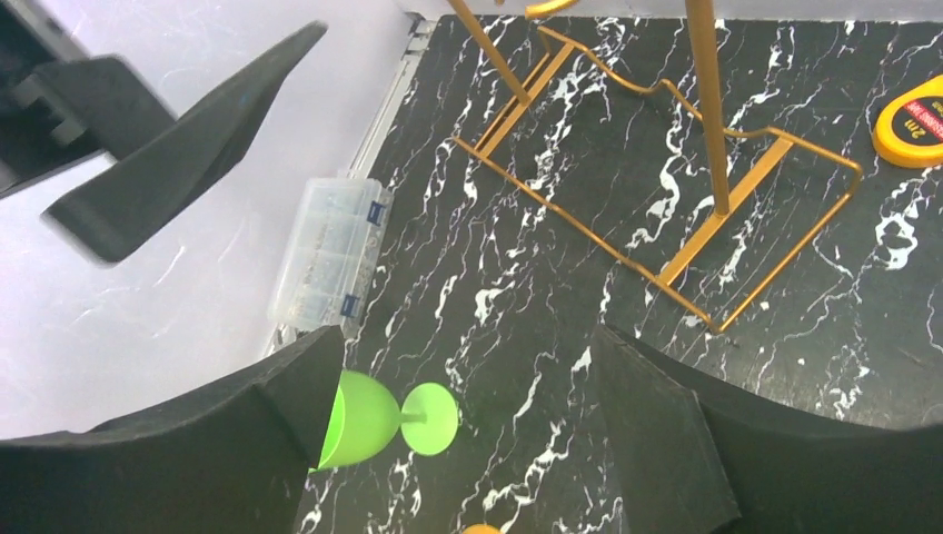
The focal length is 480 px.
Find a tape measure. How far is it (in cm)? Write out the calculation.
Location: (909, 130)
Opposite edges: (907, 92), (907, 167)
Size in the image = 167 - 92 = 75 px
True size ≈ 5.6 cm
Depth = focal length · true size / size in the image = 480 · 5.6 / 75 = 35.8 cm
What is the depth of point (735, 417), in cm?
7.3
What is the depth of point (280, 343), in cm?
66.6
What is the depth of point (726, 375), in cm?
38.7
